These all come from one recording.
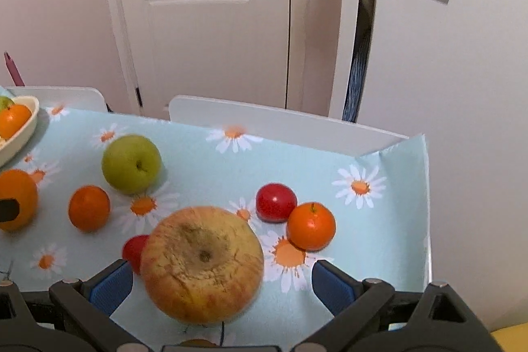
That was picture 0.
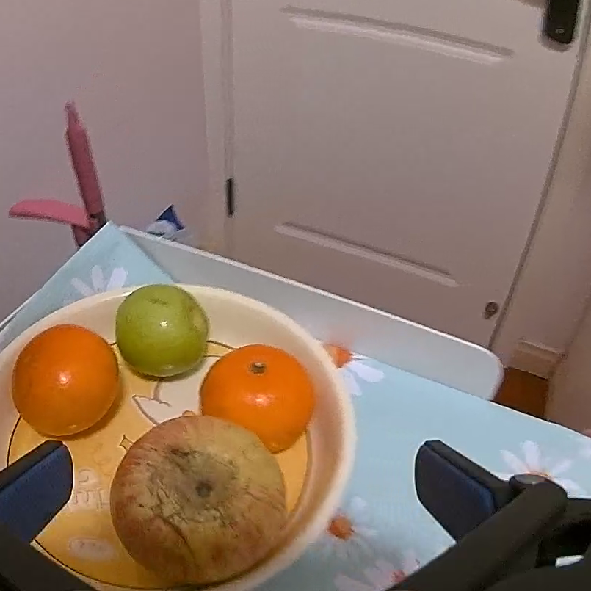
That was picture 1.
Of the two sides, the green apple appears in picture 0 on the left.
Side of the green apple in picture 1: left.
